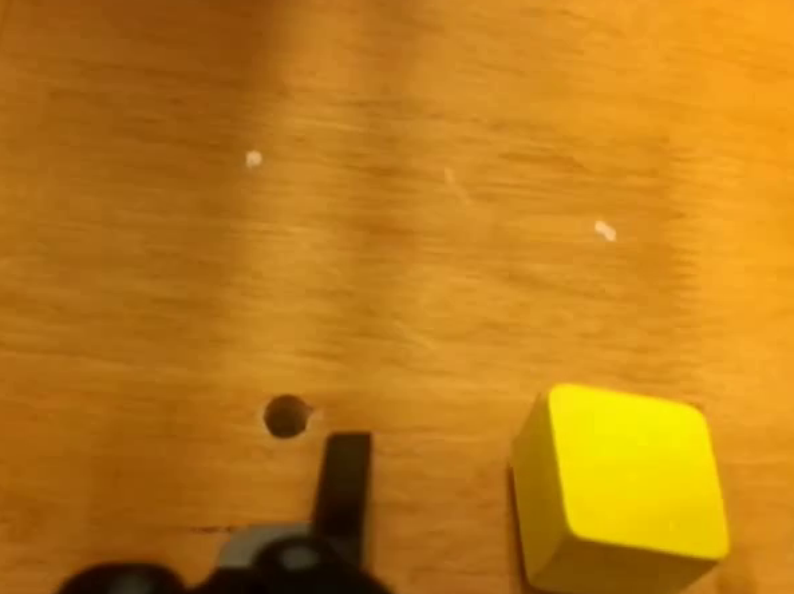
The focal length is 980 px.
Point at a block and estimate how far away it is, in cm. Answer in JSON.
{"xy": [643, 472], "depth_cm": 19.6}
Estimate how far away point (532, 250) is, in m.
0.242
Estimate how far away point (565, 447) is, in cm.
19.6
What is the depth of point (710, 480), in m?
0.198
